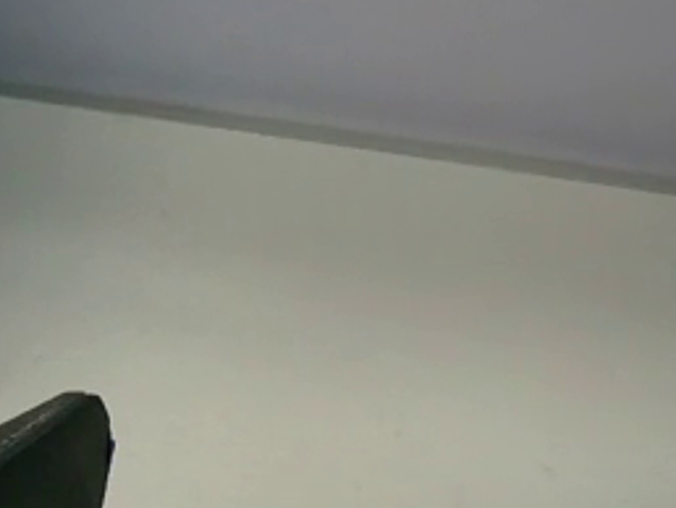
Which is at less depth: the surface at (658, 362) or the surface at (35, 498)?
surface at (35, 498)

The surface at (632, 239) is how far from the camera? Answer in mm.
699

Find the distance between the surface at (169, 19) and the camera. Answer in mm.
722

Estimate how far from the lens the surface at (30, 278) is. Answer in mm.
648

